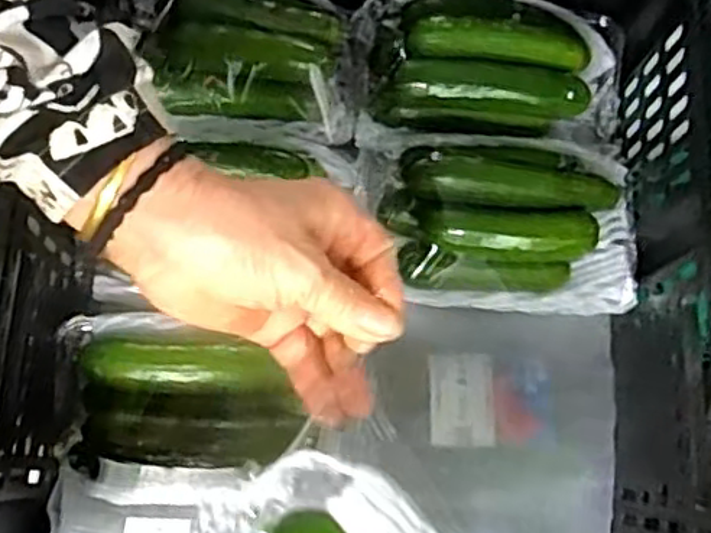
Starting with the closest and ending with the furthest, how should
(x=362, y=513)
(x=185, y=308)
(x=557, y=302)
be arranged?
(x=362, y=513) < (x=185, y=308) < (x=557, y=302)

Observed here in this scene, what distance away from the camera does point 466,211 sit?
0.49 metres

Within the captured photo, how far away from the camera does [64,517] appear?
50.4 cm

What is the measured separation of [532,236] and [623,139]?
4.98 inches

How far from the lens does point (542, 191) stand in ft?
1.63

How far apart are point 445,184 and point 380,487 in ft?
0.76

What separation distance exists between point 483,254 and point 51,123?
0.28 meters

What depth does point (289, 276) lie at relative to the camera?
326 millimetres

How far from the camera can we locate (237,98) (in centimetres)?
54.1

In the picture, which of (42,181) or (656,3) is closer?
(42,181)

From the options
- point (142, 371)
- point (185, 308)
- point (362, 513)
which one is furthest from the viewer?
point (142, 371)

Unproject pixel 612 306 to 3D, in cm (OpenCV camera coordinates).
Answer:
(16.0, 2.5, 53.0)

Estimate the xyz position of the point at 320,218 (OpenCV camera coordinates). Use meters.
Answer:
(-0.015, -0.020, 0.345)

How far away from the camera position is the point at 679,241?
19.83 inches

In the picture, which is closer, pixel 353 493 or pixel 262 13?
pixel 353 493

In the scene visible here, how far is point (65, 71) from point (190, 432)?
0.24 metres

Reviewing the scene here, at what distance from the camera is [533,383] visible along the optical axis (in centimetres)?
53.6

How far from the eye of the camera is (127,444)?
46.5 centimetres

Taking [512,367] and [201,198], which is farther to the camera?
[512,367]

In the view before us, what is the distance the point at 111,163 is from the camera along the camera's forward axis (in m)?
0.31

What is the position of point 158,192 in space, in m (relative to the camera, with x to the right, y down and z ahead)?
(-0.077, -0.029, 0.316)

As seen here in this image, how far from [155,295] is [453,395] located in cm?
25.2

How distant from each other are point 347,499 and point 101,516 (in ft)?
0.86
